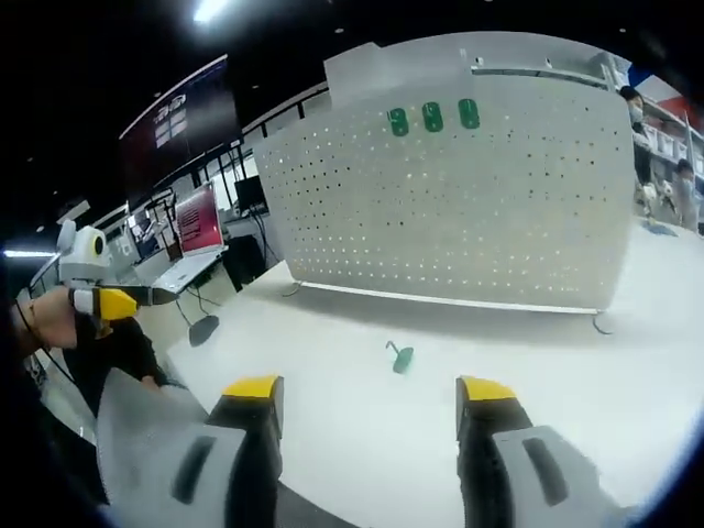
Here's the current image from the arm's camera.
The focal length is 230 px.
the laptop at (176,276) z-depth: 596 millimetres.
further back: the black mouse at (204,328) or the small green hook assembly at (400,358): The black mouse.
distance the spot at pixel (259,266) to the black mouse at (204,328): 2379 millimetres.
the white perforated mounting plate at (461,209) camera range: 314 millimetres.
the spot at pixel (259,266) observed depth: 2644 millimetres.
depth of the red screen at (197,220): 691 millimetres.
